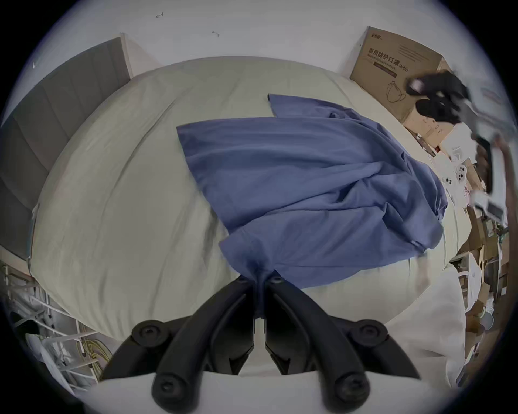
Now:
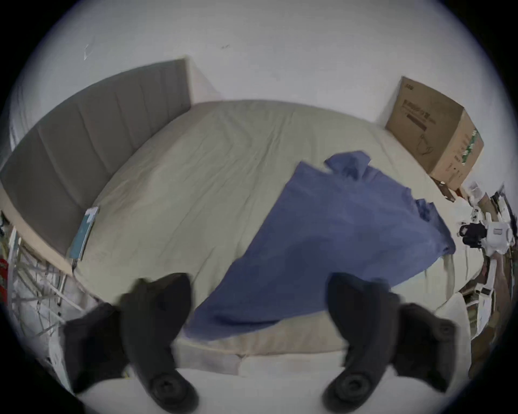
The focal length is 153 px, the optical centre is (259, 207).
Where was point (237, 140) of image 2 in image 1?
[148, 99]
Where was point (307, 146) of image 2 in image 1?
[227, 87]
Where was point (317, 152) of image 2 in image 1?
[238, 91]
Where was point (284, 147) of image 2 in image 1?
[196, 93]
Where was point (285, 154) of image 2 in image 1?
[193, 99]
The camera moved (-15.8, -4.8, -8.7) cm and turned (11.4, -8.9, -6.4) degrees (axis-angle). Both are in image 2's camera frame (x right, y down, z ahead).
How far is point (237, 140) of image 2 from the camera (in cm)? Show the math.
In image 1: (148, 99)
Lens distortion: too large to triangulate
Estimated depth ≈ 47.9 cm
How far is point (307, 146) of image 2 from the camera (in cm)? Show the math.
In image 1: (227, 87)
Lens distortion: too large to triangulate
Estimated depth ≈ 47.2 cm
